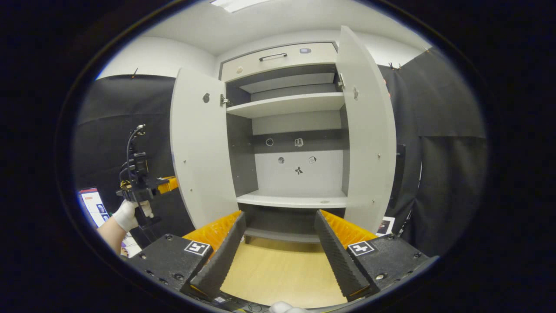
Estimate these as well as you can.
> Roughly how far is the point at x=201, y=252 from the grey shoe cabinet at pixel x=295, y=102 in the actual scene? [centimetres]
I get 55.6 centimetres.
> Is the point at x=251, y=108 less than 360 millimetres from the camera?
no
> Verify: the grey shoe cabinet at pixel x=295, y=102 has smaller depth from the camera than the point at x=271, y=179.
yes
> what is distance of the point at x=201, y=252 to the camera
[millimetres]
That's 57 millimetres.
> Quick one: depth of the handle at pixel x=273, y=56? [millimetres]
That's 423 millimetres.
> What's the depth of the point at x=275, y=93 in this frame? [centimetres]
Maybe 74.2 centimetres.
